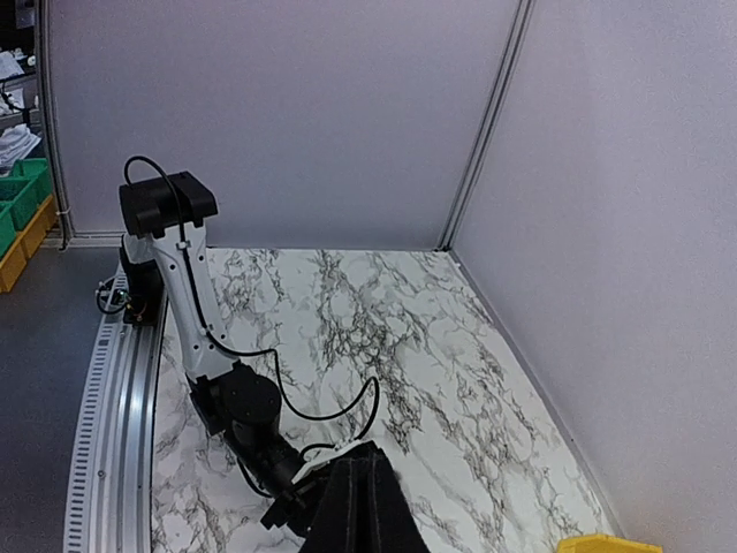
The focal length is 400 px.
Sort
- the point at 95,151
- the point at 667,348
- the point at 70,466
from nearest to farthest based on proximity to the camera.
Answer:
the point at 70,466
the point at 667,348
the point at 95,151

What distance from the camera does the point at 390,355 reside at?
0.743 metres

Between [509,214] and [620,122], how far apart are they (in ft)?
1.168

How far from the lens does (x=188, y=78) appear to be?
70.6cm

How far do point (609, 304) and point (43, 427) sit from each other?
0.961 m

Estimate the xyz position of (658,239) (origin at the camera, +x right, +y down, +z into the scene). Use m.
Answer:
(0.473, -0.055, 0.504)

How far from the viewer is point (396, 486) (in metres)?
0.077

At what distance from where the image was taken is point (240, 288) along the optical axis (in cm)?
80.6

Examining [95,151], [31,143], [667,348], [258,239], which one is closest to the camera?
[667,348]

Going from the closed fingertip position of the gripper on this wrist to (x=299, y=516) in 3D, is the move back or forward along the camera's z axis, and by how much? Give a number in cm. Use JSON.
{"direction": "forward", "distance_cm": 24.5}

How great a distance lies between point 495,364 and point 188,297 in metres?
0.618

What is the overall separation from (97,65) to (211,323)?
649mm

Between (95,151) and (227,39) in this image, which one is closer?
(227,39)

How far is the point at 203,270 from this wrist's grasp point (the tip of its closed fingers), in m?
0.362

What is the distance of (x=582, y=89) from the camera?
634mm

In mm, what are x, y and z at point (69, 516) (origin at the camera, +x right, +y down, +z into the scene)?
(-390, 327, 366)

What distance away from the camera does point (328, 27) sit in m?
0.713

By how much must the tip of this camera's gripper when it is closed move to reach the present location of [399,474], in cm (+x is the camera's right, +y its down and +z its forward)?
(6.0, 25.0, 45.4)

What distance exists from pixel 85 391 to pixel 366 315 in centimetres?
55.8

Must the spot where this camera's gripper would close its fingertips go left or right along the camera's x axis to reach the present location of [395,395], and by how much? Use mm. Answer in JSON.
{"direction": "right", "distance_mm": 63}

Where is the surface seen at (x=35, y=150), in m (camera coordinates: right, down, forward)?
(-1.310, -0.499, 1.183)

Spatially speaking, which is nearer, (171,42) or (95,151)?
(171,42)

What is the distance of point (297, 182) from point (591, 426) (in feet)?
2.701

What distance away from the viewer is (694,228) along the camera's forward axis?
0.437m

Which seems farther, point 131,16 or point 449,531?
point 131,16

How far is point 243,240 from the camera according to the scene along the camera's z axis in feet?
3.225

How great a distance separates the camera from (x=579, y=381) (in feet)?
2.143
